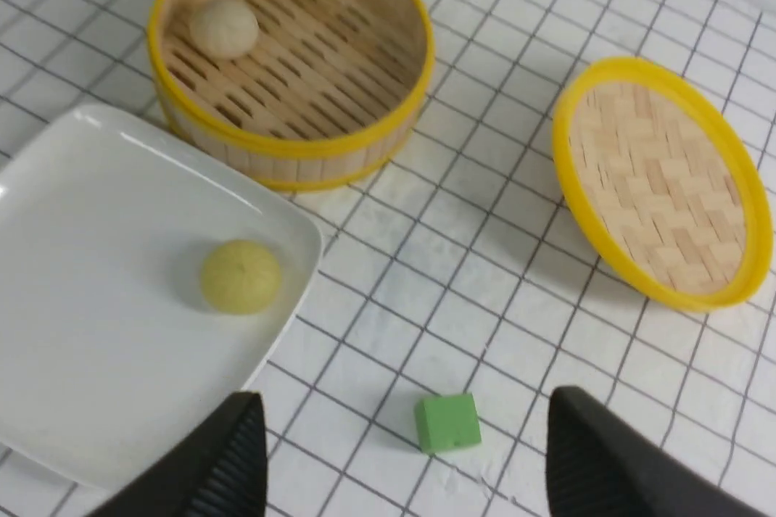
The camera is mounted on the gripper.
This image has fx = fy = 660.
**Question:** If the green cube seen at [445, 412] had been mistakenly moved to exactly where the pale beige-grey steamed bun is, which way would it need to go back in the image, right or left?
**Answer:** right

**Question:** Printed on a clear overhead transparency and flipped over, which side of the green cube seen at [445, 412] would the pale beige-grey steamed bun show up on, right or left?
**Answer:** right

